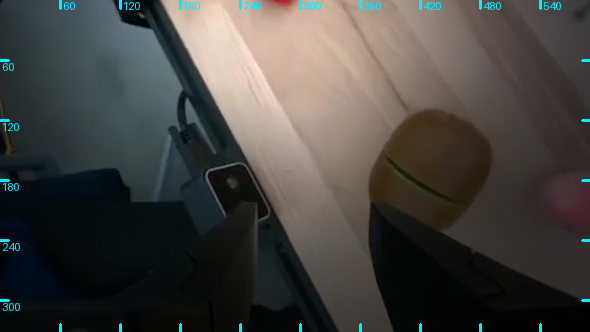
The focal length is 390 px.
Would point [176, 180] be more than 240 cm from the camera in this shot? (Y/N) N
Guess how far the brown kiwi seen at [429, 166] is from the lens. 19.0 cm
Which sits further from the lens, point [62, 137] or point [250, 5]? Point [62, 137]
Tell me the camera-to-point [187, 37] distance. 29.1 cm
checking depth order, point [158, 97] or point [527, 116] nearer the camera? Point [527, 116]
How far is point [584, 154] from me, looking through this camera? 20.0 cm
